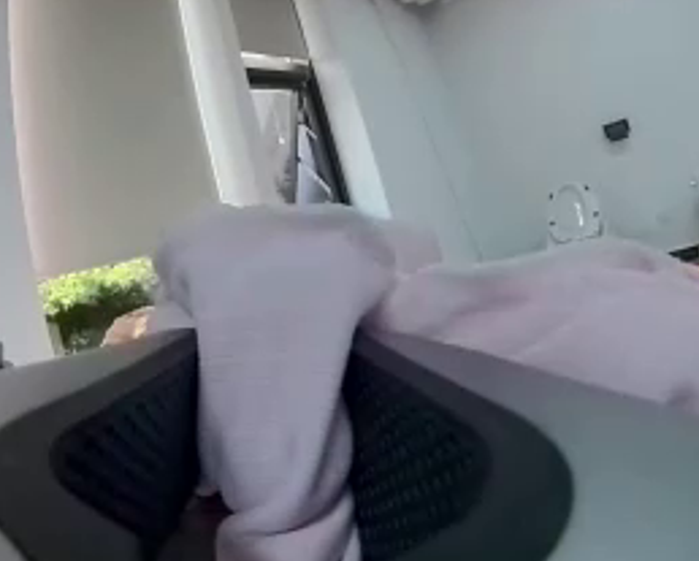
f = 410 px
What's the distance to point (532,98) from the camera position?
2.84 metres
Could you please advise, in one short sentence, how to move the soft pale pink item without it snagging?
Keep a gentle but secure grip and lift it slowly so the loose part trails freely.
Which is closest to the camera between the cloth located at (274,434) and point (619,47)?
The cloth located at (274,434)
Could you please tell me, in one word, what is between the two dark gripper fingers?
Cloth
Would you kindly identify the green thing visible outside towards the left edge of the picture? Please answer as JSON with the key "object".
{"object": "plant"}
